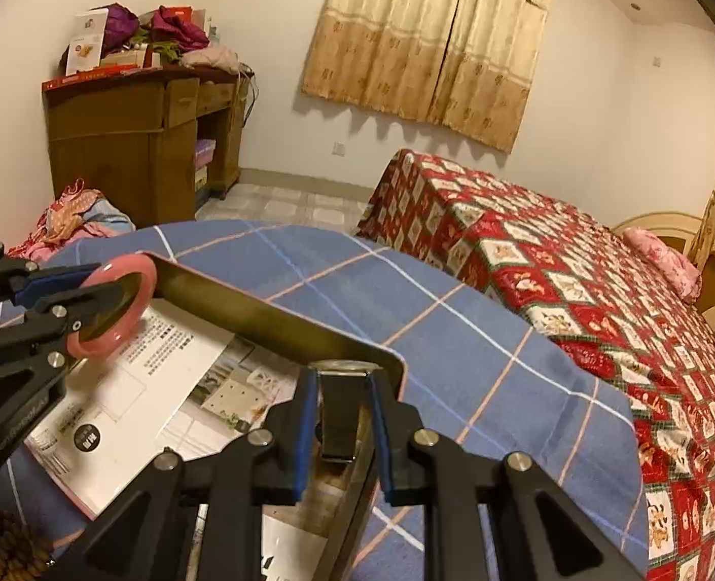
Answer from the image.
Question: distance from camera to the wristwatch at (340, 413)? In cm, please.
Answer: The wristwatch at (340, 413) lies at roughly 12.6 centimetres from the camera.

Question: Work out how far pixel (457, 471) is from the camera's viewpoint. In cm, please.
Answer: Pixel (457, 471) has a depth from the camera of 6.2 centimetres.

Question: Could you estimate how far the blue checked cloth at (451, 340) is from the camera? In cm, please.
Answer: The blue checked cloth at (451, 340) sits 26.2 centimetres from the camera.

